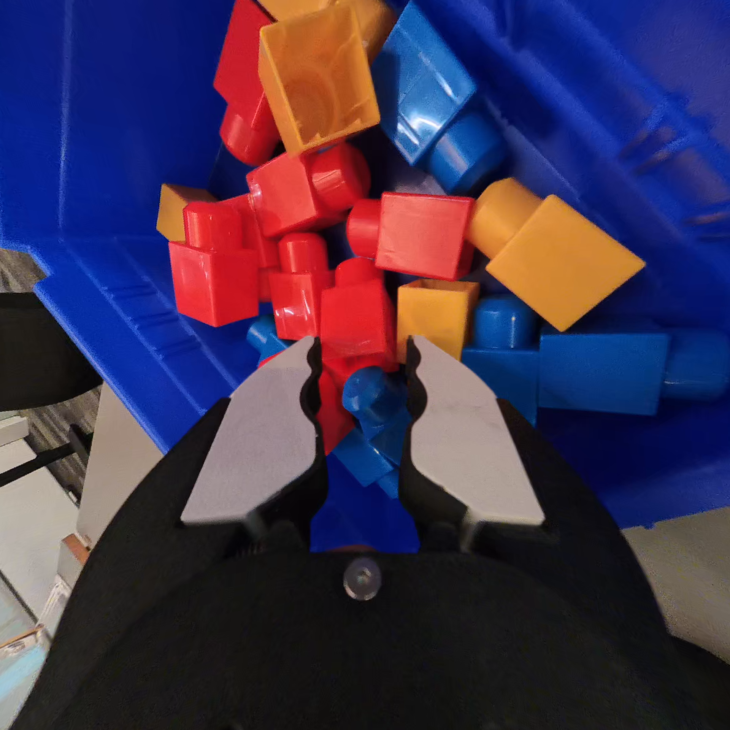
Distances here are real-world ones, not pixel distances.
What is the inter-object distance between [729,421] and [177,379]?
0.789 feet

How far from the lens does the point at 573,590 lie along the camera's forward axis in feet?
0.168

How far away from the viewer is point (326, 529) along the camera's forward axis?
0.178m

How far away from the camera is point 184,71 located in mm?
154

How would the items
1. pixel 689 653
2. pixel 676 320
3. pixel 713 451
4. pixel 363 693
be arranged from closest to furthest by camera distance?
pixel 363 693 < pixel 713 451 < pixel 676 320 < pixel 689 653

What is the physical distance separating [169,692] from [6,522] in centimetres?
503.5

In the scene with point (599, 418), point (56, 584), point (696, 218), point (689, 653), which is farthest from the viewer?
point (56, 584)

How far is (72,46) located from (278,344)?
15.0 cm

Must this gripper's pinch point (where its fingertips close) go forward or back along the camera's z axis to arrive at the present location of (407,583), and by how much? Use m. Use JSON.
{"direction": "back", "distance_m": 0.094}

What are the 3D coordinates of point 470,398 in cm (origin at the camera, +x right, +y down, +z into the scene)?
(3.2, 1.0, 9.2)

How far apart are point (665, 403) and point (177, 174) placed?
0.283 meters

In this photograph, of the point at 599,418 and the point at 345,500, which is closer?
the point at 599,418

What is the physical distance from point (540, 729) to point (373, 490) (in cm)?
17.2

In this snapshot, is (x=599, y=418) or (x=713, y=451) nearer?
(x=713, y=451)

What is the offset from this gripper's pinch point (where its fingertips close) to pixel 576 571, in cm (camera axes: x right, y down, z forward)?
(3.7, 4.6, -8.9)

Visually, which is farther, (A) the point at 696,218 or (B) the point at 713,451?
(B) the point at 713,451

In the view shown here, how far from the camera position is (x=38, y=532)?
3.222 m

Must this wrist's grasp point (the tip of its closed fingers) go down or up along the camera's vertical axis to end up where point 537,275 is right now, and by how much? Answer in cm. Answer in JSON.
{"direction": "up", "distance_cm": 2.2}

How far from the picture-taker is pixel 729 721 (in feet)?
0.502

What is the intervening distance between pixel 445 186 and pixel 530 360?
79mm

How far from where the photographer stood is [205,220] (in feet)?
0.483

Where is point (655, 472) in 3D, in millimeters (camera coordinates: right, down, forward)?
(102, 38, 108)

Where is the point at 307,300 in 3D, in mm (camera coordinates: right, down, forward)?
(-32, -35, 167)

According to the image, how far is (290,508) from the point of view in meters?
0.068

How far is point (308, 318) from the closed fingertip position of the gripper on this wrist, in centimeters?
4.4

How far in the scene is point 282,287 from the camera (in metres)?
0.172

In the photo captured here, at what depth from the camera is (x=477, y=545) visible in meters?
0.064
